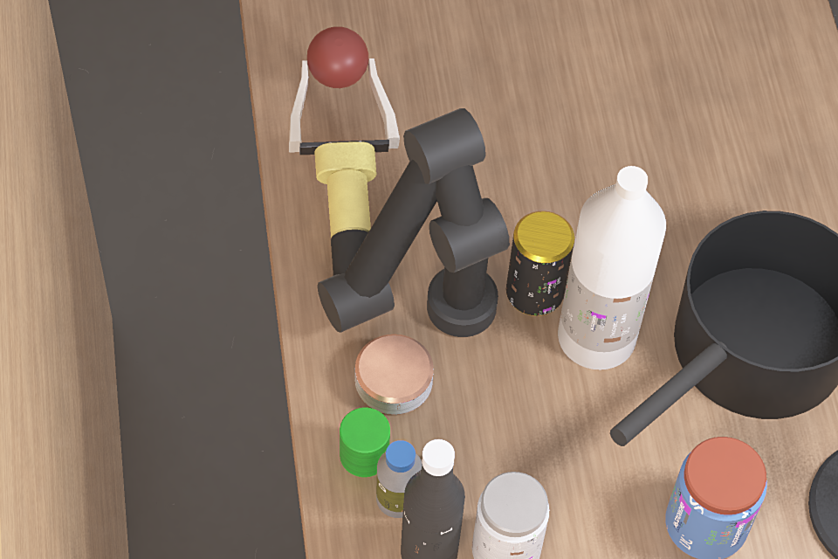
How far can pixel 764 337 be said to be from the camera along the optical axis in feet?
7.158

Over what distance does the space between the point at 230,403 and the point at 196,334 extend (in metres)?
0.141

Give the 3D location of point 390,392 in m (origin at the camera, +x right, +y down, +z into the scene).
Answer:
(-0.030, 0.121, 2.095)

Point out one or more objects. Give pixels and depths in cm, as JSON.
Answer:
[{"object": "cylinder", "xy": [363, 440], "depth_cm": 203.5}, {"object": "can", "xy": [539, 263], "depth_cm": 209.1}]

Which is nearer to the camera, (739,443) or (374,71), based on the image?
(739,443)

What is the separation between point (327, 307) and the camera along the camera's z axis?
2.132 metres

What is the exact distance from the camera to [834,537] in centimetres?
204.4

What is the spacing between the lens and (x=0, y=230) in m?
1.680

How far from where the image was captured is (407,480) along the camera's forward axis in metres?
1.992

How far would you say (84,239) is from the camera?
274.3cm

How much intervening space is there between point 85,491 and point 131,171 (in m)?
1.168

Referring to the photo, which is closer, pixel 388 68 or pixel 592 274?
pixel 592 274

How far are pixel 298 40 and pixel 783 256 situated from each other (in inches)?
25.30

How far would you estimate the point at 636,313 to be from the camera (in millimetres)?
2072

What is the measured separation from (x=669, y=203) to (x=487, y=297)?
26.7 centimetres

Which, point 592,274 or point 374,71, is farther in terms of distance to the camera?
point 374,71

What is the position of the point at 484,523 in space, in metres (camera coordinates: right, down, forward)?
(0.066, 0.243, 1.943)

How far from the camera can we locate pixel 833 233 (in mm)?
2124
